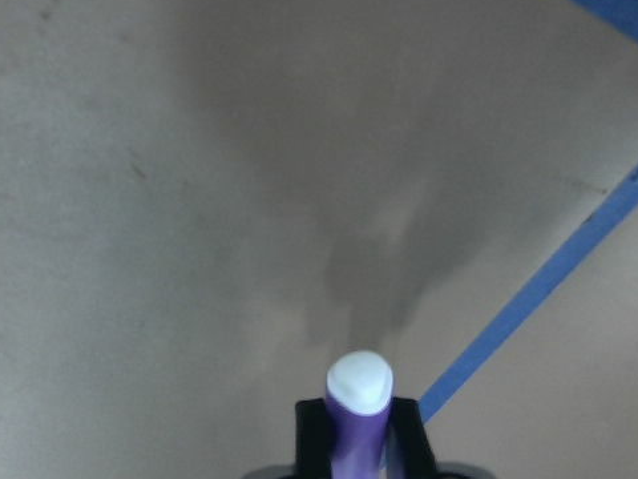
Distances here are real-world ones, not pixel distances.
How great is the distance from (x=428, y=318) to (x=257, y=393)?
0.196 feet

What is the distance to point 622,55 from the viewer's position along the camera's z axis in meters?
0.142

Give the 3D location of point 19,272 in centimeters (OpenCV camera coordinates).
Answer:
(-7.7, 0.8, 15.7)

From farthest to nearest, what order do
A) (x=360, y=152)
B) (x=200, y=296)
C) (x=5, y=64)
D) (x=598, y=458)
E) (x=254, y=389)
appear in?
(x=598, y=458)
(x=254, y=389)
(x=200, y=296)
(x=360, y=152)
(x=5, y=64)

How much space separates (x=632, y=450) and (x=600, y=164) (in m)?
0.149

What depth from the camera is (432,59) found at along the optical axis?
0.447 ft

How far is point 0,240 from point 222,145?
0.199 ft

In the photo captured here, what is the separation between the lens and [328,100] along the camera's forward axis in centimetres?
13.9

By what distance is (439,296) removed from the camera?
0.183m

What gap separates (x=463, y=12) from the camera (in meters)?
0.131

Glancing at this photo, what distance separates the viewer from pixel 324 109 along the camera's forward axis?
14.0cm

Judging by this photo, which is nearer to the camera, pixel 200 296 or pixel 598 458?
pixel 200 296

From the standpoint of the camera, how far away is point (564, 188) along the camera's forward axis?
0.539 ft

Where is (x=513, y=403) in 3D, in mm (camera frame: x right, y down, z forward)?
(69, 58, 222)

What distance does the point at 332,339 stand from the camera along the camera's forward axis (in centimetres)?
18.9

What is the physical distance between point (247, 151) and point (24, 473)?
145 millimetres

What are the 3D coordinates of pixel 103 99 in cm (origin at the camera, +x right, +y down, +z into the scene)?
(-4.7, -3.0, 13.1)

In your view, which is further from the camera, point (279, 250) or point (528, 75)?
point (279, 250)

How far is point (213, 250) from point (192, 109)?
41 mm

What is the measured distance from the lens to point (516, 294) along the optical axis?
187mm

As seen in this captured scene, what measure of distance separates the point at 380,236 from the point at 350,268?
0.013 m

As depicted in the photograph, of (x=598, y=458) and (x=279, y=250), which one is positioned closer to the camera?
(x=279, y=250)

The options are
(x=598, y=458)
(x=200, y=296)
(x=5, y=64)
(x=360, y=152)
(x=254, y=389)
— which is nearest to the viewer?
(x=5, y=64)
